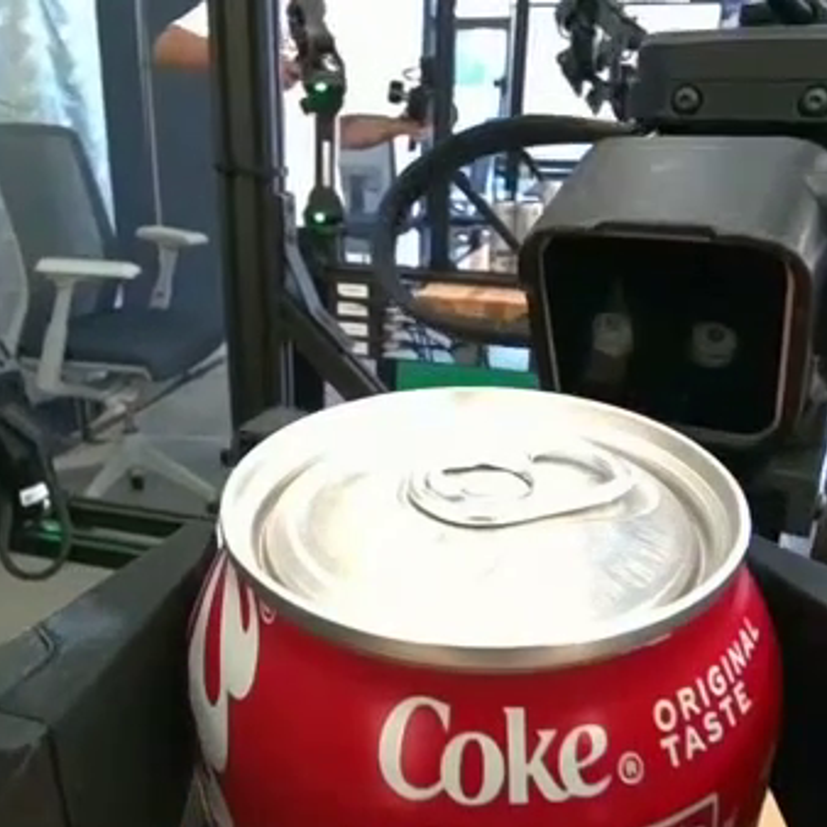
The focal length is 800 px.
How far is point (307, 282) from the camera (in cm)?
52.9
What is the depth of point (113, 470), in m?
2.453
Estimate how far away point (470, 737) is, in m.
0.071
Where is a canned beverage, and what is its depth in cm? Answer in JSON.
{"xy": [483, 661], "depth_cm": 7.1}
